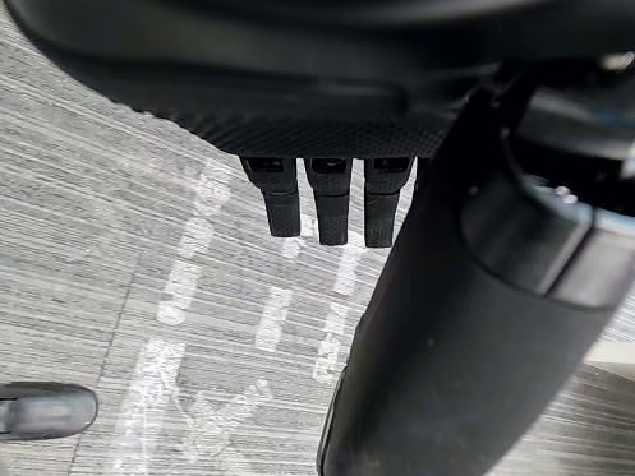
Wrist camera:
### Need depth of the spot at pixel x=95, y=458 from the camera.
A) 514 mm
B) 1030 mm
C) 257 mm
A) 514 mm

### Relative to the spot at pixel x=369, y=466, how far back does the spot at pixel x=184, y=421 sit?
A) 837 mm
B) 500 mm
B) 500 mm

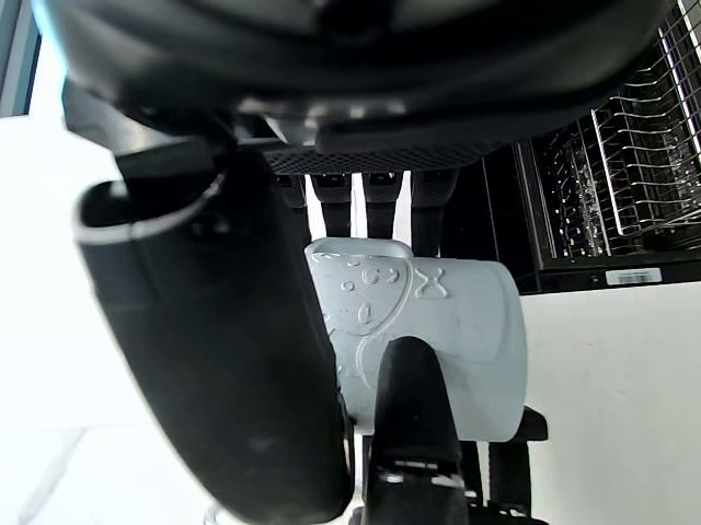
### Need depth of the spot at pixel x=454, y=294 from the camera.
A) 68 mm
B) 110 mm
B) 110 mm

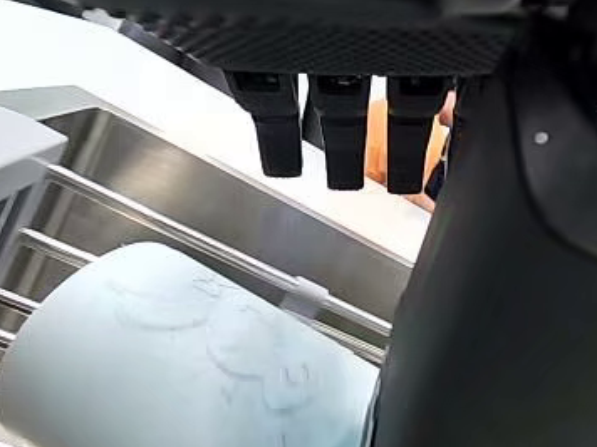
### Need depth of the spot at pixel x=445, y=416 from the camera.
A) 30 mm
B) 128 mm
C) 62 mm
C) 62 mm

